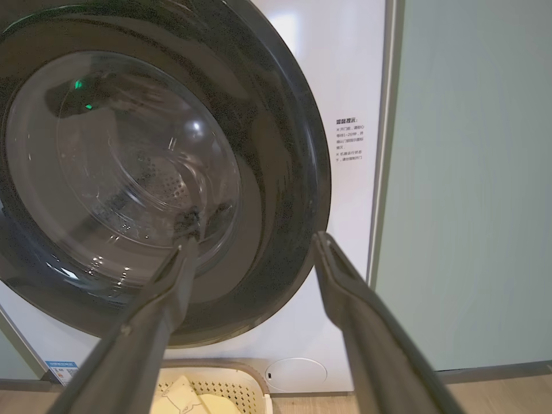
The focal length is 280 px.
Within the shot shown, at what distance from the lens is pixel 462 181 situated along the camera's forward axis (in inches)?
13.20

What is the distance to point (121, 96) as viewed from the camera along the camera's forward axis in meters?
0.291

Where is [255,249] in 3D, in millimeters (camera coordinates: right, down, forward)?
(-25, 52, 339)

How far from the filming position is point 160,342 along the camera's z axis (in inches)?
2.85

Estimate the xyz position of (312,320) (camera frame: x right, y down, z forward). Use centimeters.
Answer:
(5.5, 17.4, 43.6)

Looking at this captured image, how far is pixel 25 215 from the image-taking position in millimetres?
342

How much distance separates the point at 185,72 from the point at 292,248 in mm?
213

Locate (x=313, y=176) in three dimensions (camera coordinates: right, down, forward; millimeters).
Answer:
(37, -30, 286)

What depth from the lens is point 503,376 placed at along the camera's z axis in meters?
0.576

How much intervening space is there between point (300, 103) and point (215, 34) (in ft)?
0.303

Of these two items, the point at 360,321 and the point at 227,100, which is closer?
the point at 360,321

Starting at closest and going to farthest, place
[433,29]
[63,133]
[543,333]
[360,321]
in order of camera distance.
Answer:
1. [360,321]
2. [433,29]
3. [63,133]
4. [543,333]

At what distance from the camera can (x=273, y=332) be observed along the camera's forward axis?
447 mm

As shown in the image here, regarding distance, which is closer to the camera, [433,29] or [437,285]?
[433,29]

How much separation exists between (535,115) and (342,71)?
213mm

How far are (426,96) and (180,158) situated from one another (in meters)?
0.270

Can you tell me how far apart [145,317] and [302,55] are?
10.46 inches

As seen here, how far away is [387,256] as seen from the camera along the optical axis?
383 mm

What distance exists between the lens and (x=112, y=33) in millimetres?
241

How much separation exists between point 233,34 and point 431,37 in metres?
0.181

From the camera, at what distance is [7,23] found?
228mm

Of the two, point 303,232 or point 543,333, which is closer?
point 303,232

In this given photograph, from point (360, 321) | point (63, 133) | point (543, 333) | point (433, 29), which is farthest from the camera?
point (543, 333)
